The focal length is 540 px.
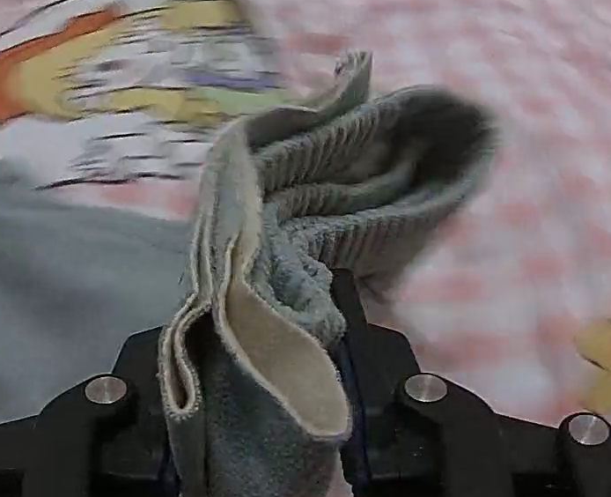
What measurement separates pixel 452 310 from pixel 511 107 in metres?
0.132

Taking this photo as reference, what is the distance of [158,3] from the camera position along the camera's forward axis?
0.412 meters

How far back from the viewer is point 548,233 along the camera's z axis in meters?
0.235

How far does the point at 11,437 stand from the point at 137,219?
171mm

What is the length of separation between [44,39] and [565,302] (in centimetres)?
44.4

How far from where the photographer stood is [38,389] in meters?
0.201

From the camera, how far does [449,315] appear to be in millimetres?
224

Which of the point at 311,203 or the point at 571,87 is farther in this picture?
the point at 571,87

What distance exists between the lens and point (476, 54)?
33.3 centimetres

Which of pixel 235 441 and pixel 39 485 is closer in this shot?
pixel 39 485

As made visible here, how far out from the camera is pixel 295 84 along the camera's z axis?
13.48 inches

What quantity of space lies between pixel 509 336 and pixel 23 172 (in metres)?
0.267

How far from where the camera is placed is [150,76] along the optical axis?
34.0cm

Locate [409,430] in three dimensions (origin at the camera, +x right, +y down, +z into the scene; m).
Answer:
(0.016, 0.028, 0.079)

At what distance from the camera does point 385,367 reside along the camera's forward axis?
0.090m

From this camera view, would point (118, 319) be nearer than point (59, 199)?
Yes

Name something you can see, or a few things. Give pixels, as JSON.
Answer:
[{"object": "pants", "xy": [270, 261]}]

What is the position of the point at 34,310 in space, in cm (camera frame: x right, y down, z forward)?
(-11.7, 3.1, 21.7)
